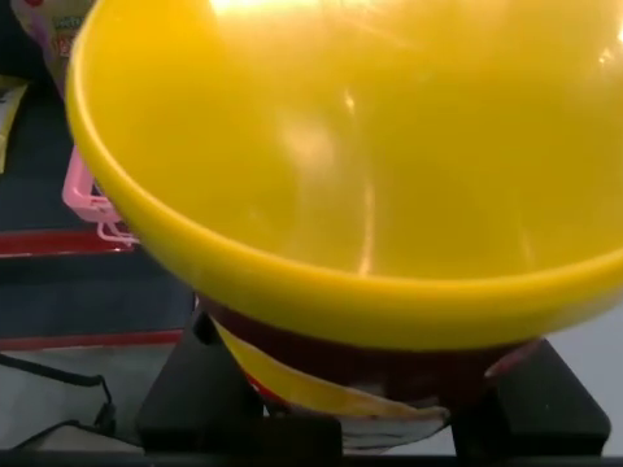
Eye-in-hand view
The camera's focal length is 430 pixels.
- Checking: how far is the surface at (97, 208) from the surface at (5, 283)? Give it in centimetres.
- 76.7 centimeters
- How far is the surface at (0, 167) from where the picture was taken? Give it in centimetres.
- 63.8 centimeters
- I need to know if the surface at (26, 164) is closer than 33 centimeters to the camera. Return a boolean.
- false
